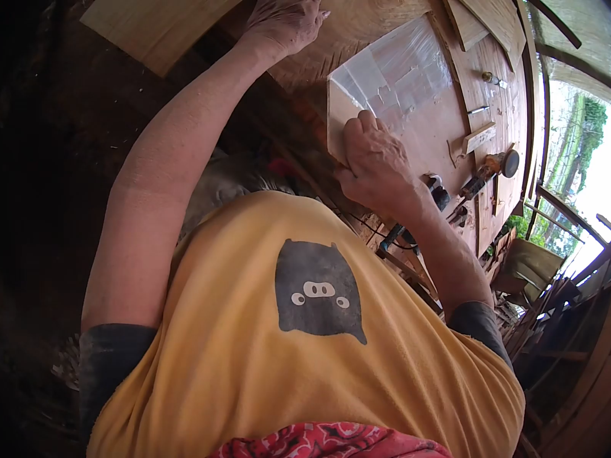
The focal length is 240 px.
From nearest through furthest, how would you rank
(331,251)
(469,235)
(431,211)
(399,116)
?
(331,251), (431,211), (399,116), (469,235)

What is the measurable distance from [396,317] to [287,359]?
0.101 metres

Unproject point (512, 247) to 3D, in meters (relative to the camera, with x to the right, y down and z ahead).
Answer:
(2.552, 0.235, 2.057)

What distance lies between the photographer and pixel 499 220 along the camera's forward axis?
111.4cm

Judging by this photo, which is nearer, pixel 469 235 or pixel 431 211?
pixel 431 211

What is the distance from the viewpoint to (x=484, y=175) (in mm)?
640

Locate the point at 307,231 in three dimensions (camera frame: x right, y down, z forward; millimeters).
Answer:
(2, 2, 262)

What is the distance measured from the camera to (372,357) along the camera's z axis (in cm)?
14.1

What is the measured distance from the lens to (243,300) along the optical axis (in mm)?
164

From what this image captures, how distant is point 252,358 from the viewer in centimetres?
13.0

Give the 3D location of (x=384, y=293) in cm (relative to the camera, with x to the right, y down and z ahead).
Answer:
(7.3, 6.0, 20.5)

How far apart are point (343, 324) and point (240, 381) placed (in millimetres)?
87

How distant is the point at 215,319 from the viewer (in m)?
0.146

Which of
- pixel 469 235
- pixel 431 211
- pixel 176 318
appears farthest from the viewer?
pixel 469 235

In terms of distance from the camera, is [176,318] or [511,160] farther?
[511,160]

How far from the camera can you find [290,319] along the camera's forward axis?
164mm

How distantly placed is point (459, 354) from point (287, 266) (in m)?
0.181

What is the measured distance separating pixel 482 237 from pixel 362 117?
127.7cm

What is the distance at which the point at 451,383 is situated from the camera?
124 mm

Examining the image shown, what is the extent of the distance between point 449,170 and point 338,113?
51.2 cm

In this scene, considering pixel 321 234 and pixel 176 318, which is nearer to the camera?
pixel 176 318

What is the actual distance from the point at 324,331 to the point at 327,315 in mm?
14

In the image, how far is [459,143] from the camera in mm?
578
